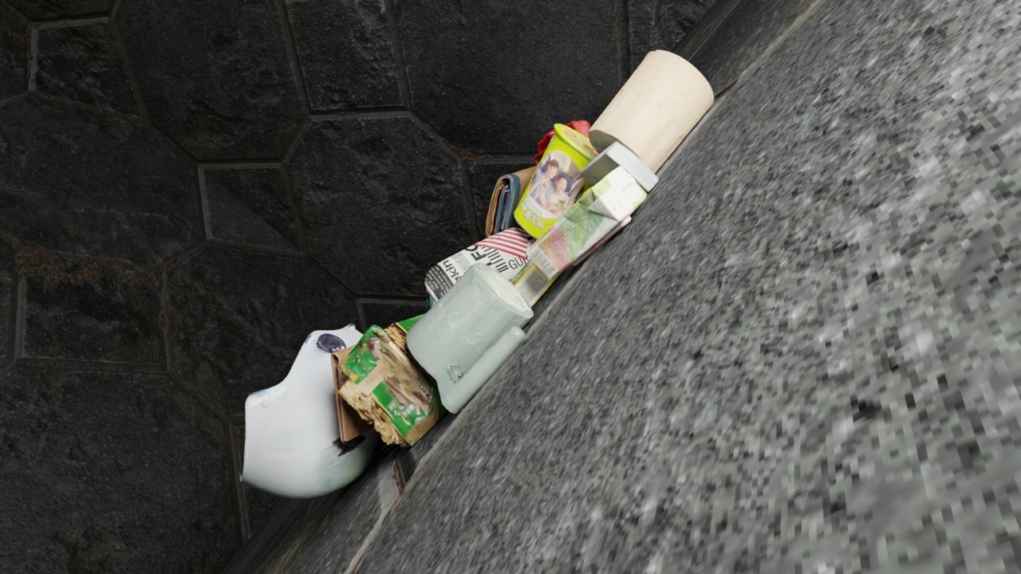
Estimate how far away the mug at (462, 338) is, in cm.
71.1
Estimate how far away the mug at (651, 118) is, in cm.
76.0
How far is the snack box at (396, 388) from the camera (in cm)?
80.4
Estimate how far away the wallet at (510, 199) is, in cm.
96.0
